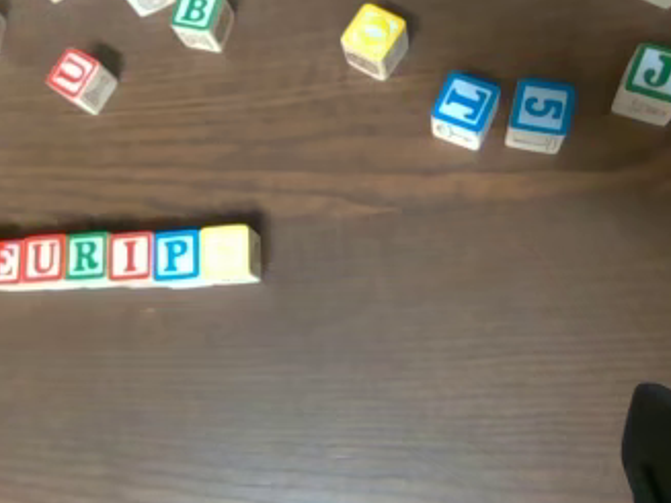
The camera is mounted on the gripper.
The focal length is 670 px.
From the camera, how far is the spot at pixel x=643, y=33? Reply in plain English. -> The spot at pixel x=643, y=33 appears at a camera distance of 40.5 centimetres.
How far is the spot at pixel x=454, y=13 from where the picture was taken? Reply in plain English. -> The z-distance from the camera to the spot at pixel x=454, y=13 is 42.7 centimetres.
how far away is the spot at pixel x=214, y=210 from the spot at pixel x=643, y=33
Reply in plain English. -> The 3D distance between the spot at pixel x=643, y=33 and the spot at pixel x=214, y=210 comes to 27.9 centimetres.
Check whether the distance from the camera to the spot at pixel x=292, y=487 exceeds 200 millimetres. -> yes
